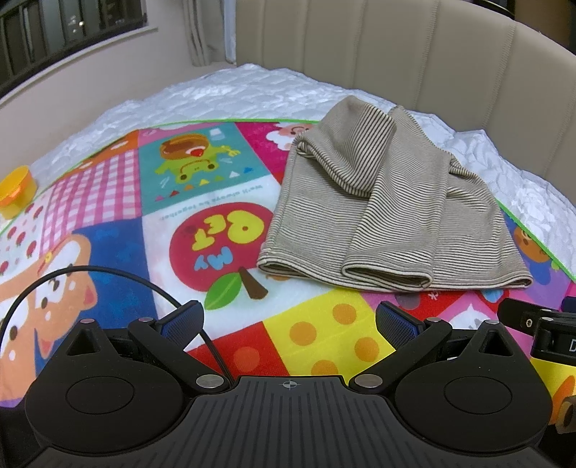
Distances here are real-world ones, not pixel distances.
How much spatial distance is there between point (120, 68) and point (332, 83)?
1292 mm

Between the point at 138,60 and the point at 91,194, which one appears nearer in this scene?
the point at 91,194

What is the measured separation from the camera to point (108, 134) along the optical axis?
0.506 metres

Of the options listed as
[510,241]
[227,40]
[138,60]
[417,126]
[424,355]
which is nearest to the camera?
[424,355]

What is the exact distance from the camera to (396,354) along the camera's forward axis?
0.071 meters

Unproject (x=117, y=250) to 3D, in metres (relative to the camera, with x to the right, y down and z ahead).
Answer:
(-0.200, 0.016, 0.267)

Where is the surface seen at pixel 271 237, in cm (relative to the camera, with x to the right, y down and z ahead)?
(-1.7, 0.0, 27.2)

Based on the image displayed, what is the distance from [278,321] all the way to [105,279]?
19.0cm

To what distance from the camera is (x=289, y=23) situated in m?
0.632

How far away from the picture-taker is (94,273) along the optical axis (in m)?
0.238

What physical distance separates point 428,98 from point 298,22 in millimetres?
445

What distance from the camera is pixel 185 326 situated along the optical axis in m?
0.111

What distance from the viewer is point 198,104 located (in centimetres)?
57.6

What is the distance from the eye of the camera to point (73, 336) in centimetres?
6.7

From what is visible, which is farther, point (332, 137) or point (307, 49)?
point (307, 49)

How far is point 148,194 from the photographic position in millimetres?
345

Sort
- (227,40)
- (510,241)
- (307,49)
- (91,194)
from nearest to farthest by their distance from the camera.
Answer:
(510,241) → (91,194) → (307,49) → (227,40)

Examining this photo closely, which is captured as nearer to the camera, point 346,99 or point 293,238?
point 293,238

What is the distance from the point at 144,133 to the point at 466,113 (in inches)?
27.39

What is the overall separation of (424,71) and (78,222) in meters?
0.731

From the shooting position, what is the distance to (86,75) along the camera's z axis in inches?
37.81

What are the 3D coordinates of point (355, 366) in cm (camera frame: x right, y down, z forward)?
(5.6, 10.9, 20.1)

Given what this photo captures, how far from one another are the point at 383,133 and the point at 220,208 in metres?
0.219
